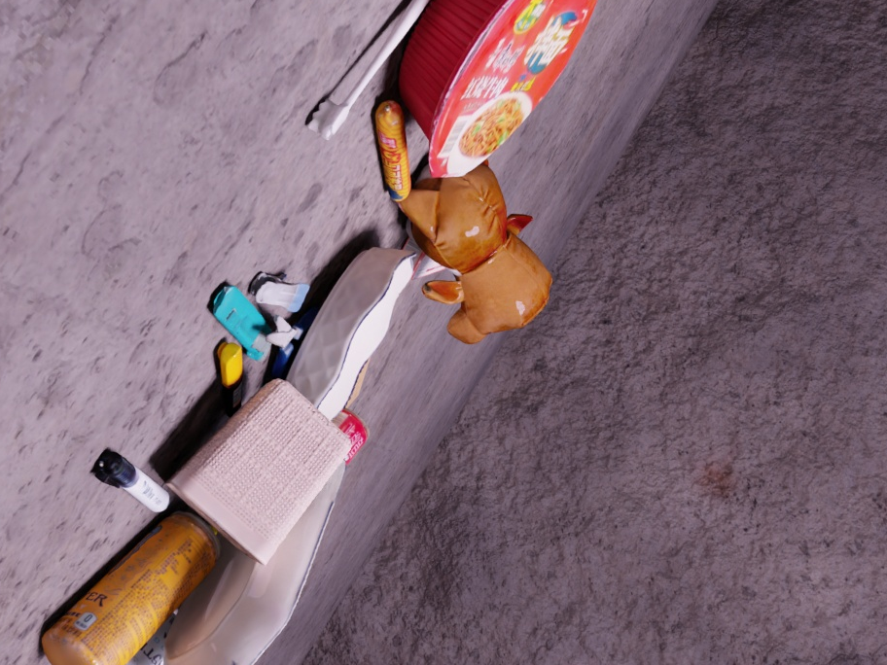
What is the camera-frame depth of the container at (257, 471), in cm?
67.4
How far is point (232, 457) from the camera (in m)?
0.82
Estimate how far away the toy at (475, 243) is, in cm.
87.3
